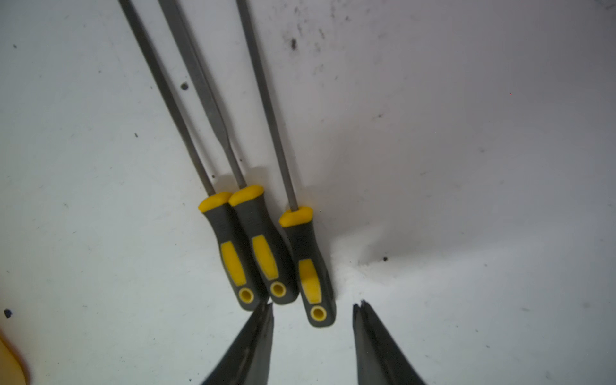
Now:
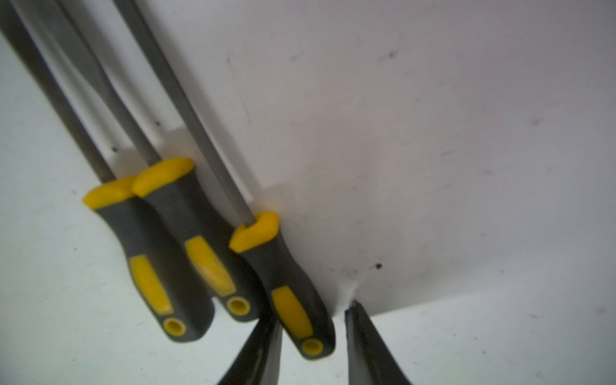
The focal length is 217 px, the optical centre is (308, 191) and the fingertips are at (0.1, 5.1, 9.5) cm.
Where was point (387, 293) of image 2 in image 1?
[393, 282]
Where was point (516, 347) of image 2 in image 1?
[515, 342]
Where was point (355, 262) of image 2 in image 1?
[367, 255]
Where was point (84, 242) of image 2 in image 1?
[182, 239]
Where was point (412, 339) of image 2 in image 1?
[419, 329]
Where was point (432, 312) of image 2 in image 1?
[432, 301]
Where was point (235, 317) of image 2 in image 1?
[275, 299]
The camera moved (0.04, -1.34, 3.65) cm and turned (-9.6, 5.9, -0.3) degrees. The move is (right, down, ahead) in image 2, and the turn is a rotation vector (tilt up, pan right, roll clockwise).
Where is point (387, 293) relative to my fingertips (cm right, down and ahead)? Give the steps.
Same point in image 1: (393, 282)
Lens distortion: small
With the camera's turn undone = (393, 282) rotated by (9.6, -5.9, 0.3) degrees = (364, 240)
Parallax in y = 240 - 293 = -53 px
Pixels from centre = 240 - 191 = 49 px
Depth = (focal length · move down - pixels from centre · move ahead) / parallax = (217 · (-1.34) - 49 · 3.65) / (-53) = (-290.78 - 178.85) / (-53) = -469.63 / (-53) = 8.9 cm
Right of the camera ≈ 3.2 cm
Down from the camera ≈ 3.9 cm
Offset = (right, down, depth) - fingertips = (3.2, 3.9, 8.9) - (0.1, 5.1, 9.5) = (3.1, -1.2, -0.6) cm
Would closing now pinch that exact spot? maybe
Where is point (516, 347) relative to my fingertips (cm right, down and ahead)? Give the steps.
Same point in image 1: (515, 342)
Lens distortion: small
With the camera's turn undone = (515, 342) rotated by (9.6, -5.9, 0.3) degrees = (460, 285)
Parallax in y = 285 - 347 = -62 px
Pixels from centre = 285 - 191 = 94 px
Depth = (focal length · move down - pixels from centre · move ahead) / parallax = (217 · (-1.34) - 94 · 3.65) / (-62) = (-290.78 - 343.1) / (-62) = -633.88 / (-62) = 10.2 cm
Right of the camera ≈ 9.8 cm
Down from the camera ≈ 6.9 cm
Offset = (right, down, depth) - fingertips = (9.8, 6.9, 10.2) - (0.1, 5.1, 9.5) = (9.7, 1.8, 0.7) cm
Would closing now pinch that exact spot? no
